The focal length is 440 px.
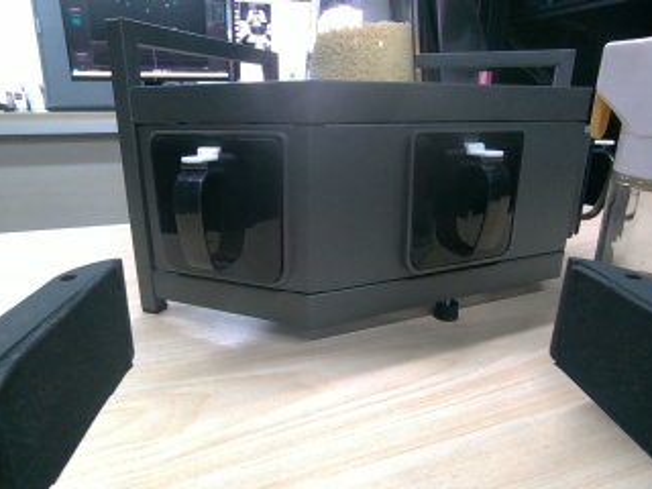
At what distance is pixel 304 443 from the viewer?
0.166 meters

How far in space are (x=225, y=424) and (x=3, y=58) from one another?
11.401 feet

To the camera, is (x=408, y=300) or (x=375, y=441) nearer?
(x=375, y=441)

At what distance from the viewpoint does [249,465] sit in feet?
0.503

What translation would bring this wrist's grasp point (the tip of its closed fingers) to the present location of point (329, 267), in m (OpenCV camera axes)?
(-0.001, 0.004, 0.114)

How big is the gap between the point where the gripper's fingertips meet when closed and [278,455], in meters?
0.085

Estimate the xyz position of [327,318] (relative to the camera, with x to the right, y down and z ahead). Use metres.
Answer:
(0.000, 0.039, 0.236)

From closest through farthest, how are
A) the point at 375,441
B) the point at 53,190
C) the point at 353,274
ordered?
1. the point at 375,441
2. the point at 353,274
3. the point at 53,190

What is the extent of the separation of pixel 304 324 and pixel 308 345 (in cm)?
1.4

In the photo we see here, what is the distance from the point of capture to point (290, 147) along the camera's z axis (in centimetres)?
20.8

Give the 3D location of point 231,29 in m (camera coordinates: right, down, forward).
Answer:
(-0.391, -0.883, 1.791)

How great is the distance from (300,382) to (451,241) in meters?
0.113

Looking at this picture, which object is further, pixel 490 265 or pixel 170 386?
pixel 490 265

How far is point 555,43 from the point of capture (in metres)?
1.479

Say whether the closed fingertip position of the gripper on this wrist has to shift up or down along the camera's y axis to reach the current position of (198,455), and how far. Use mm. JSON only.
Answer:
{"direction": "down", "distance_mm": 69}

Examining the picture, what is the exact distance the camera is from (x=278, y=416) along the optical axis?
0.592 ft

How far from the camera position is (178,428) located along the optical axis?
0.171 metres

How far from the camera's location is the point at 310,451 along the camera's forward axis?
0.161m

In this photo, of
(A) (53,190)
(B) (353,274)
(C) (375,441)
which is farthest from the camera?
(A) (53,190)

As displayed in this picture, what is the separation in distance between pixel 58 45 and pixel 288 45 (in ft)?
2.943

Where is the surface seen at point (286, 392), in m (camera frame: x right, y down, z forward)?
(-0.018, 0.066, 0.197)

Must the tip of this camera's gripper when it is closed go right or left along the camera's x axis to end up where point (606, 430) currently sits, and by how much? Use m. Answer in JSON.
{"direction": "right", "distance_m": 0.106}

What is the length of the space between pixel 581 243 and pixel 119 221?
1.469 meters

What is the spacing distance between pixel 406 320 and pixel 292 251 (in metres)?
0.093

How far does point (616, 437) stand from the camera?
0.174 metres

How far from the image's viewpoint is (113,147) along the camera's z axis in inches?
57.30
